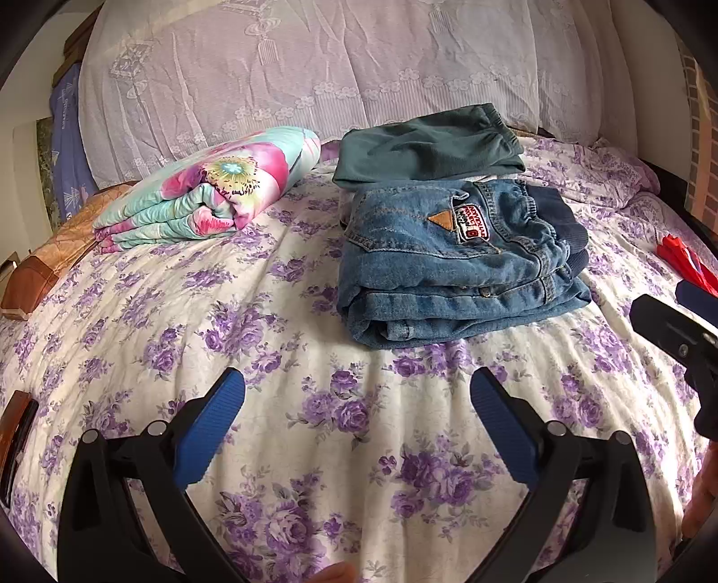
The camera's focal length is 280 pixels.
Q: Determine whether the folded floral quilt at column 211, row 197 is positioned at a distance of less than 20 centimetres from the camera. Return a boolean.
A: False
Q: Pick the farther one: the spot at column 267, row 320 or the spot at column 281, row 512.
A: spot at column 267, row 320
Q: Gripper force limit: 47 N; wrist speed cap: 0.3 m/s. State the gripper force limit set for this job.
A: 47 N
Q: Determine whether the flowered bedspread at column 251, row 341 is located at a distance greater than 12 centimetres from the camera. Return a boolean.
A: True
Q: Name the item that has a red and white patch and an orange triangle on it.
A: folded denim clothing
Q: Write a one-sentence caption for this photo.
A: A gripper reaches over a bed where folded laundry sits on a purple floral sheet.
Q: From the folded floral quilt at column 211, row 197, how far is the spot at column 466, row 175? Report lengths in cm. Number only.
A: 34.0
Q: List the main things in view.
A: folded clothes, folded quilt, floral bedding, gripper jaws
